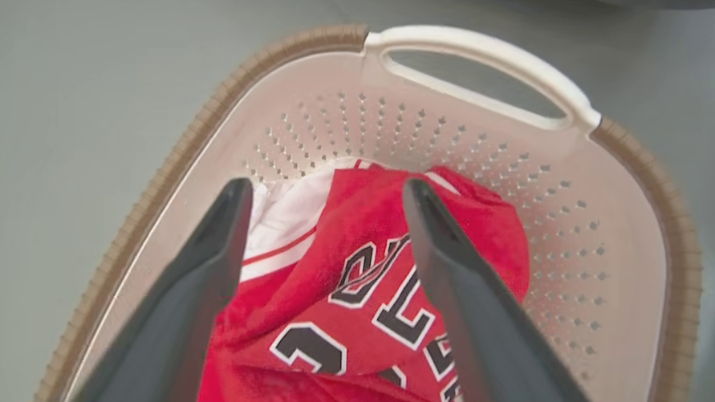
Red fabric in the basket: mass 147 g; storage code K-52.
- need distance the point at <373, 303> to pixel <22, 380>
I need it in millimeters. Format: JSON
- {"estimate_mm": 335}
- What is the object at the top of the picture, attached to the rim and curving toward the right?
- It is a white handle belonging to the basket.
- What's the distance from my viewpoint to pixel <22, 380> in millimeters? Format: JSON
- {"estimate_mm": 333}
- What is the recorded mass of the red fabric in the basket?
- 147 g
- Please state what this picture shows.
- The picture shows a red garment with black and white lettering lying in a perforated laundry basket, viewed between two dark gripper fingers.
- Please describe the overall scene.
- A light-coloured basket with small holes in its sides, a brown rim and a white handle stands on a grey surface. Inside it lies crumpled red fabric with black lettering outlined in white, along with some white fabric bearing red trim. Two dark, blurred gripper fingers extend into the view from the bottom.
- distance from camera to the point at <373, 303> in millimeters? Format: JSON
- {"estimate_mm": 225}
